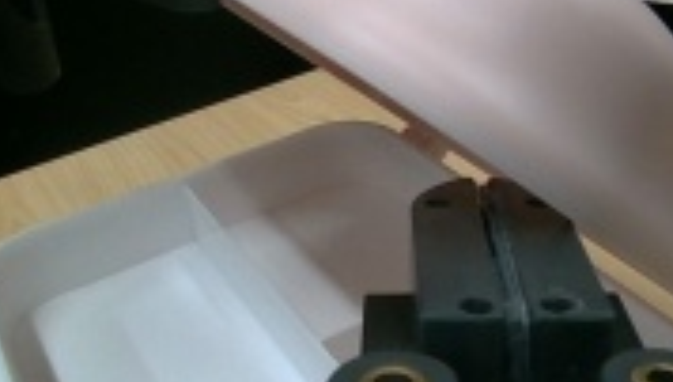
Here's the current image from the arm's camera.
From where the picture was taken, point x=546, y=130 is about 8 cm away.
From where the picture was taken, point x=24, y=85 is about 33 cm away.
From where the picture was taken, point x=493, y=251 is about 9 cm away.
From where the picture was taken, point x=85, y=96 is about 108 cm away.
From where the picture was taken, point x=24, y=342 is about 27 cm away.
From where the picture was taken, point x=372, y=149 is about 32 cm away.
